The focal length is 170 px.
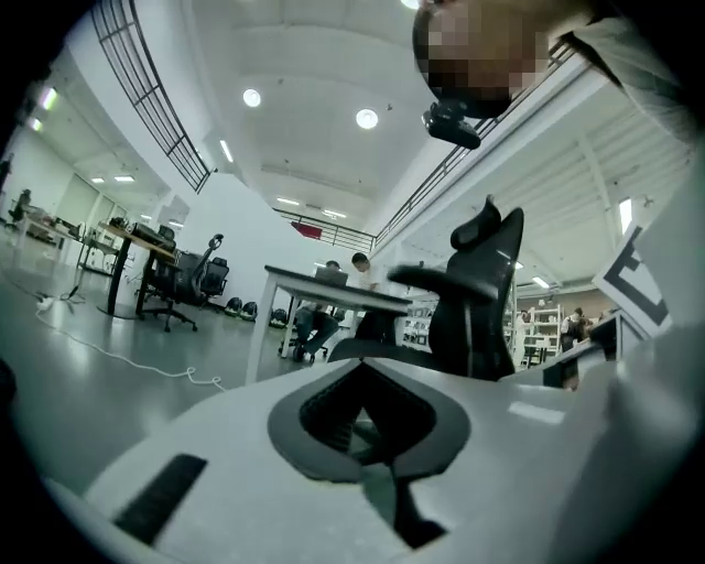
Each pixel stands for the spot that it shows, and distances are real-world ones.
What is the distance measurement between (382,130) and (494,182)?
4011 millimetres

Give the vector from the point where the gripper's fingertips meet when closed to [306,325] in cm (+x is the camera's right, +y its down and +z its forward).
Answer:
(-53.0, 42.9, 154.6)

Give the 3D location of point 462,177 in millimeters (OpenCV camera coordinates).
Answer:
(1425, -1377, 1831)

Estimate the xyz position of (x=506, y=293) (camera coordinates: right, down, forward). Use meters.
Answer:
(0.427, 0.041, 0.382)

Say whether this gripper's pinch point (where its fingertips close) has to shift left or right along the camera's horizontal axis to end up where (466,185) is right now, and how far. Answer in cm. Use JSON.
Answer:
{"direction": "right", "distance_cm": 140.3}

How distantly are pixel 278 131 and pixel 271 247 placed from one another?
422.6 centimetres

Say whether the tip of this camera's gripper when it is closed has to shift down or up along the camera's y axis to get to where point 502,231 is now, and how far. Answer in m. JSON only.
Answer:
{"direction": "up", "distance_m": 0.234}

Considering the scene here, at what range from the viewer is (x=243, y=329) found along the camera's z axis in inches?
88.33

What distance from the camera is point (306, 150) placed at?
484.8 cm

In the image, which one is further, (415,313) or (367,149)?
(367,149)

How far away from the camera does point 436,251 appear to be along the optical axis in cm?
400.3

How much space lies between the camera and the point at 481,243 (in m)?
0.629

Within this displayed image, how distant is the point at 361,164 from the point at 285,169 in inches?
124.34

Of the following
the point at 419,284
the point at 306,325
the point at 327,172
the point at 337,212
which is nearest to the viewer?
the point at 419,284

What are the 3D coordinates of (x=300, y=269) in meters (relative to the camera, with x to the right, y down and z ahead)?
(-1.323, -0.231, 3.754)

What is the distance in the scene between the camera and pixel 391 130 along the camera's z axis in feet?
12.402

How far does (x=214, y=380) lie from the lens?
0.729 m

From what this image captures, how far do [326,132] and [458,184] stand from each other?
4.608 m

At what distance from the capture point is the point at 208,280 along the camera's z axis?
2766mm

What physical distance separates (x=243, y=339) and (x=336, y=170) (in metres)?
6.254

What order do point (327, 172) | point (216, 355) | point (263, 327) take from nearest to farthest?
1. point (263, 327)
2. point (216, 355)
3. point (327, 172)

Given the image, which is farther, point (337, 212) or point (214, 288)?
point (337, 212)

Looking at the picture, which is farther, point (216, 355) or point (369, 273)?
point (369, 273)

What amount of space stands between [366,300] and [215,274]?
144.11 inches

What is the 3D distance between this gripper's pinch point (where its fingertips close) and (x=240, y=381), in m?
1.239

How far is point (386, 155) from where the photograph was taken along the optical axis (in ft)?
15.282

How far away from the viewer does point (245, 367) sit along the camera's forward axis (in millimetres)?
1073
